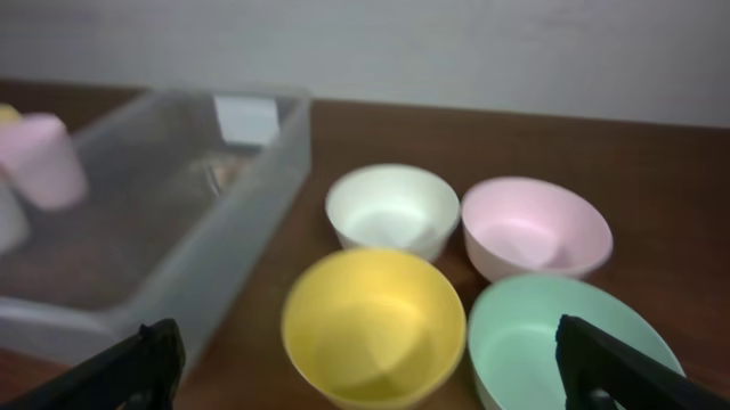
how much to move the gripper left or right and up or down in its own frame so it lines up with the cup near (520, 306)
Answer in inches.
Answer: 4.7 in to the right, 4.5 in down.
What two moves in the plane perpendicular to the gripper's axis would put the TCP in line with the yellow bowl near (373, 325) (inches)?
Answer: 0.3 in to the right, 5.4 in down.
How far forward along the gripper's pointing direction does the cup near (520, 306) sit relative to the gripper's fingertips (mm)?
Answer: 148 mm.
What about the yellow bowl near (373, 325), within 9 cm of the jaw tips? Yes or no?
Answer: No.
